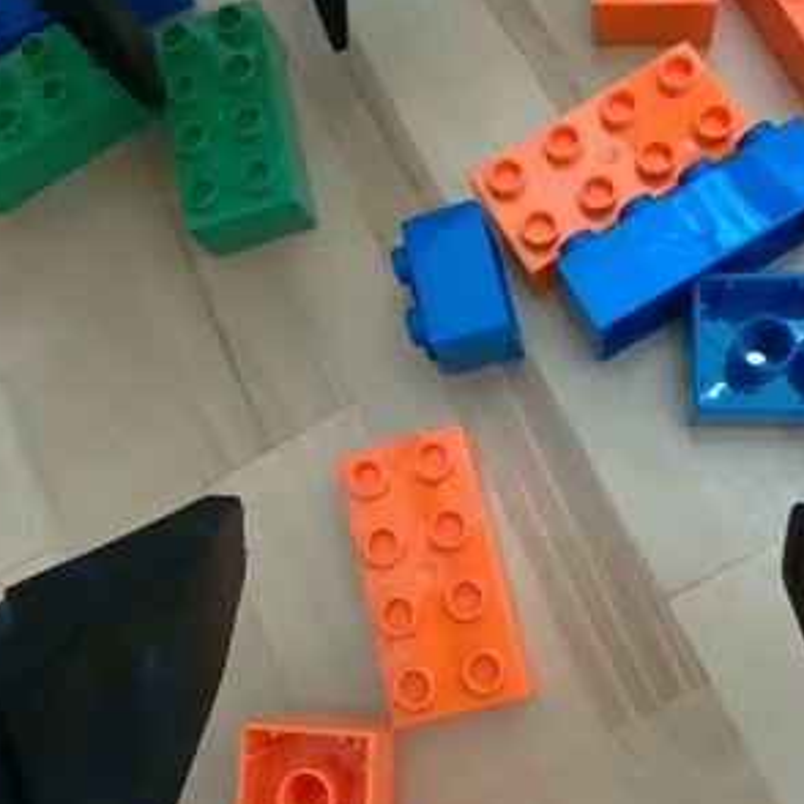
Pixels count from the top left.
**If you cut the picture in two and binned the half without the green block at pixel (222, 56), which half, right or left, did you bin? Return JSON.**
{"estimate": "right"}

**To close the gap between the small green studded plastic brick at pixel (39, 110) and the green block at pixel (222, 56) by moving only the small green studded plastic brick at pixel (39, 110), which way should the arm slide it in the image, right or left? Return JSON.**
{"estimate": "right"}

